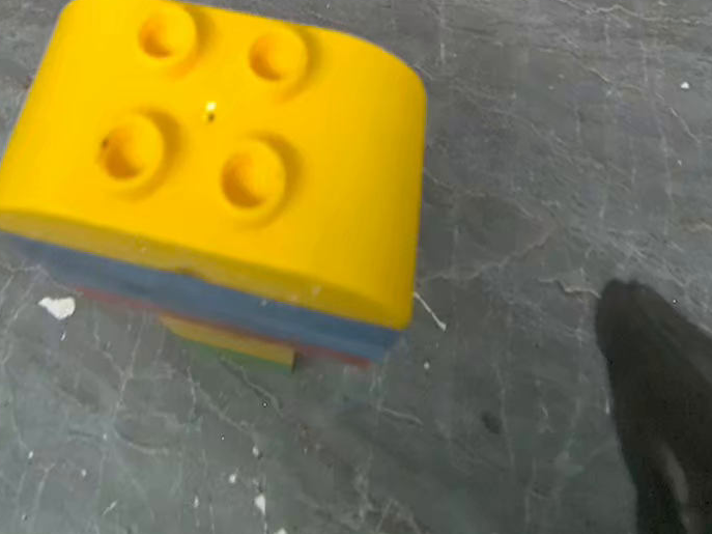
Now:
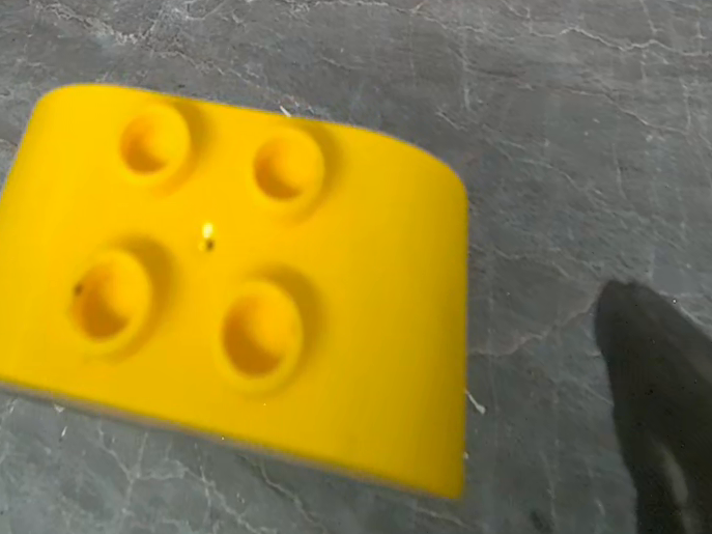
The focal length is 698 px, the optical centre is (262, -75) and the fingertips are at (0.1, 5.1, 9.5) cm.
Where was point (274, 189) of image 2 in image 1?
[265, 73]
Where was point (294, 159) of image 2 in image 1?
[283, 51]
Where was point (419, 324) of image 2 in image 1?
[379, 180]
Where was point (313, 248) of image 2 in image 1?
[295, 120]
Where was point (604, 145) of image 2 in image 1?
[567, 98]
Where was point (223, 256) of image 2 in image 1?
[222, 125]
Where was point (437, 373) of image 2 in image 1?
[393, 219]
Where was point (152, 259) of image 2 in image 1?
[165, 124]
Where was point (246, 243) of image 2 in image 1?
[241, 115]
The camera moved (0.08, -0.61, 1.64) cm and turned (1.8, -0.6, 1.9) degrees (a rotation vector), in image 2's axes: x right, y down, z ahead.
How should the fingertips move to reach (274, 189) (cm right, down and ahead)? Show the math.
Match in image 1: (265, 73)
Lens distortion: small
With the camera's turn undone = (265, 73) rotated by (-1.8, 0.6, -1.9) degrees = (278, 96)
Parallax in y = 96 - 189 = -93 px
Pixels from centre = 96 - (-75) = 171 px
Depth = (focal length * move down - pixels from centre * move ahead) / parallax = (698 * (-0.61) - 171 * 1.64) / (-93) = (-425.78 - 280.44) / (-93) = -706.22 / (-93) = 7.6 cm
Right of the camera: about 0.1 cm
Down from the camera: about 2.7 cm
From the fingertips = (right, down, depth) - fingertips = (0.1, 2.7, 7.6) - (0.1, 5.1, 9.5) = (0.0, -2.4, -1.9) cm
Is that point where the fingertips would close? no
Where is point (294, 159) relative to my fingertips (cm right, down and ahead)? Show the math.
Match in image 1: (283, 51)
Lens distortion: small
With the camera's turn undone = (283, 51) rotated by (-1.8, 0.6, -1.9) degrees = (295, 73)
Parallax in y = 73 - 159 = -86 px
Pixels from centre = 73 - (-75) = 148 px
Depth = (focal length * move down - pixels from centre * move ahead) / parallax = (698 * (-0.61) - 148 * 1.64) / (-86) = (-425.78 - 242.72) / (-86) = -668.5 / (-86) = 7.8 cm
Right of the camera: about 0.4 cm
Down from the camera: about 2.4 cm
From the fingertips = (right, down, depth) - fingertips = (0.4, 2.4, 7.8) - (0.1, 5.1, 9.5) = (0.3, -2.7, -1.7) cm
Is that point where the fingertips would close? no
